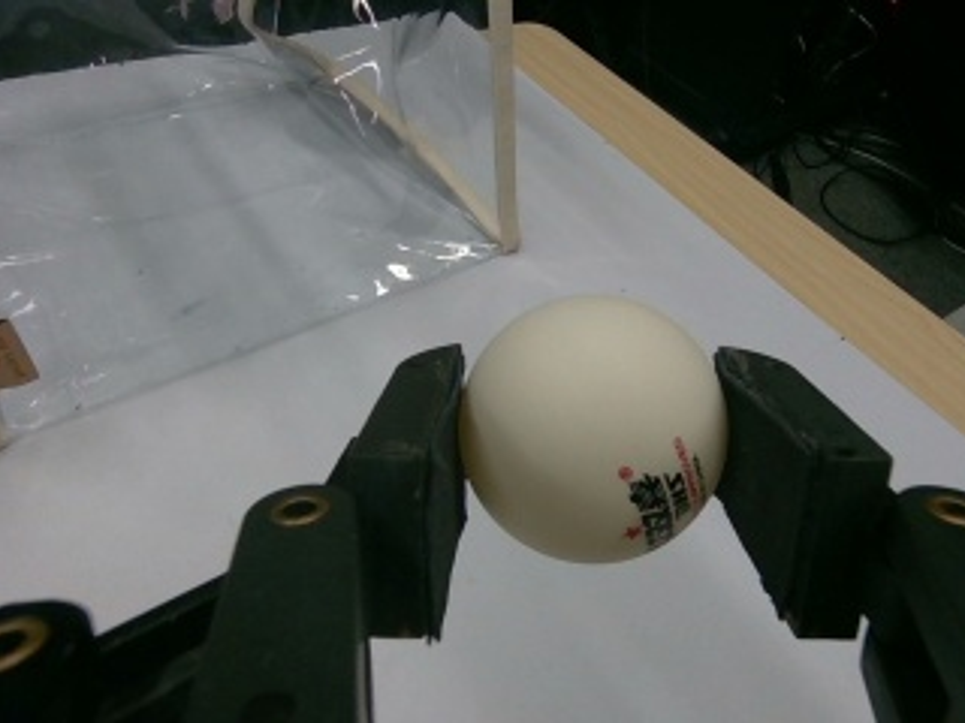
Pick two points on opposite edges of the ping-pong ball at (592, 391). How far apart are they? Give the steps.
Actual span ~ 3.6 cm
Endpoints: (592, 296), (592, 561)
Span in the image = 561 - 296 = 265 px
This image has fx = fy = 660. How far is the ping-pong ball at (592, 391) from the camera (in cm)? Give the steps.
Depth = focal length * actual span / span in the image = 660 * 3.6 / 265 = 9.0 cm
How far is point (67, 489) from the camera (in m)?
0.24
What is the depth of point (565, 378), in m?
0.08
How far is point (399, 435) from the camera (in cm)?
7.6
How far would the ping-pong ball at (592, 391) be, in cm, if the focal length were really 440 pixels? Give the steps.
Depth = focal length * actual span / span in the image = 440 * 3.6 / 265 = 6.0 cm
